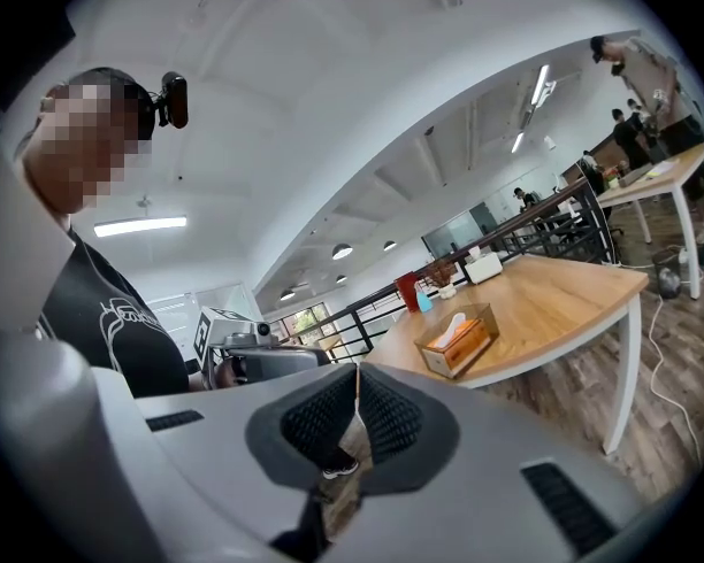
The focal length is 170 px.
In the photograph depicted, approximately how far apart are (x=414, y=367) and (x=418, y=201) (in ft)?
22.598

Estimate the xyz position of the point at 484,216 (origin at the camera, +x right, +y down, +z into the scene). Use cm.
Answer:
(474.2, -231.6, 505.1)

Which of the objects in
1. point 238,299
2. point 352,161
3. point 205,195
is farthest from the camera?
point 238,299

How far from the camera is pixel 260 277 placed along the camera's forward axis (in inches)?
121.74

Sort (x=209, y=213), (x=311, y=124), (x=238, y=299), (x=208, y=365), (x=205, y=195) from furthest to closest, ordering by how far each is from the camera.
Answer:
(x=238, y=299)
(x=209, y=213)
(x=205, y=195)
(x=311, y=124)
(x=208, y=365)

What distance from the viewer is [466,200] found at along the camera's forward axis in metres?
5.131

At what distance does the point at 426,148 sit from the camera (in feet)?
11.607

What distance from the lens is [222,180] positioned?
7.215 feet

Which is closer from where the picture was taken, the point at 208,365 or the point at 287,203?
the point at 208,365

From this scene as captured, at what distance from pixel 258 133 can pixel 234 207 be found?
1455 millimetres

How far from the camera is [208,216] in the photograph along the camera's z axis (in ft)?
8.460

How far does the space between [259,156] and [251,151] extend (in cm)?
15.8

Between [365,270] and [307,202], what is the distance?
5779 millimetres

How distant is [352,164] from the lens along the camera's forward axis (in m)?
1.633

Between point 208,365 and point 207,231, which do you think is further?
point 207,231

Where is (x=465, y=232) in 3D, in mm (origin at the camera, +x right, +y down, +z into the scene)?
(4287, -1846, 5721)

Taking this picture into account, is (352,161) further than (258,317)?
No

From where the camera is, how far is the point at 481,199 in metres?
4.808

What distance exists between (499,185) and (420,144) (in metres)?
3.483

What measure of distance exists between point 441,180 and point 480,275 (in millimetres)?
6004

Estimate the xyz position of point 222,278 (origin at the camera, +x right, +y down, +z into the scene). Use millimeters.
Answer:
(-2542, -50, 2957)

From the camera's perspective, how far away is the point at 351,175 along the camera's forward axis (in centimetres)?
165.4

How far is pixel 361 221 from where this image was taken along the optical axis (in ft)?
18.058
